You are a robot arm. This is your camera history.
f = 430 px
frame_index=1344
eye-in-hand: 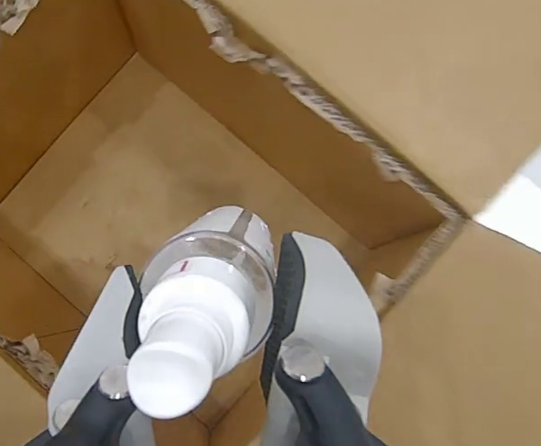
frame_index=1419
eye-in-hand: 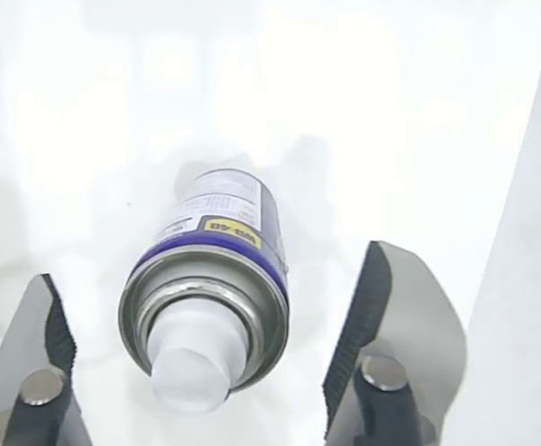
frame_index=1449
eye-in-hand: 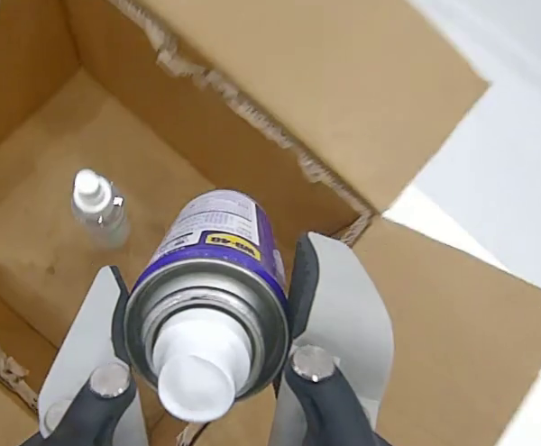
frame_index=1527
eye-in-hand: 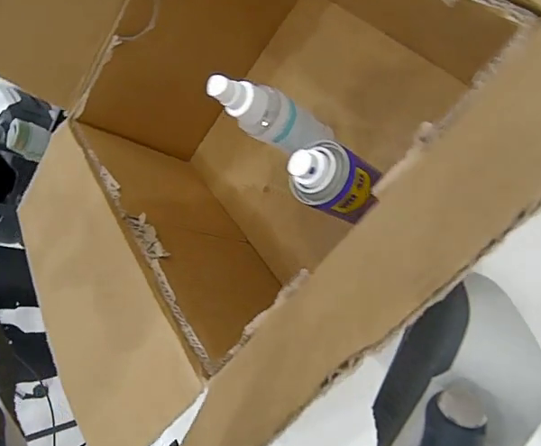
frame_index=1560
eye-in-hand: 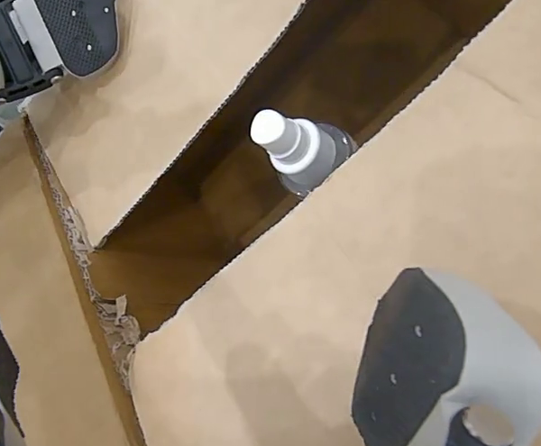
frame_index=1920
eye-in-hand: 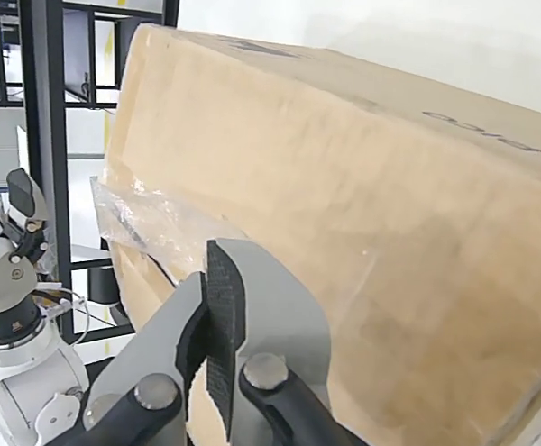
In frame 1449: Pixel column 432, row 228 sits 49.8 cm from the camera.
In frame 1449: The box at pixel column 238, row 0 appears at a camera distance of 30.1 cm.
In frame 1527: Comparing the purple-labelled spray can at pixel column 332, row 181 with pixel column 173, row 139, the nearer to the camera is the purple-labelled spray can at pixel column 332, row 181.
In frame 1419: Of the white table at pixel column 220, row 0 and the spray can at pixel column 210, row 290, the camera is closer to the spray can.
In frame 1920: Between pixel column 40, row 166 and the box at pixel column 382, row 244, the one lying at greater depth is pixel column 40, row 166.
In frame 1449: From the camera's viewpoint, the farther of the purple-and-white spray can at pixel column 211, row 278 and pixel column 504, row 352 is pixel column 504, row 352.
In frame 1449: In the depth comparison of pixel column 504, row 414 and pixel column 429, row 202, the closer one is pixel column 504, row 414.
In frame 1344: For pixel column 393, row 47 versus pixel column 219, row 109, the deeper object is pixel column 219, row 109.
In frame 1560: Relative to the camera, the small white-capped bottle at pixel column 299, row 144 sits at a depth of 19.4 cm.
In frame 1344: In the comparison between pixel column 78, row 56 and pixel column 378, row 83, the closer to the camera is pixel column 378, row 83.
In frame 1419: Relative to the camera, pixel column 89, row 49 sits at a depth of 17.1 cm.
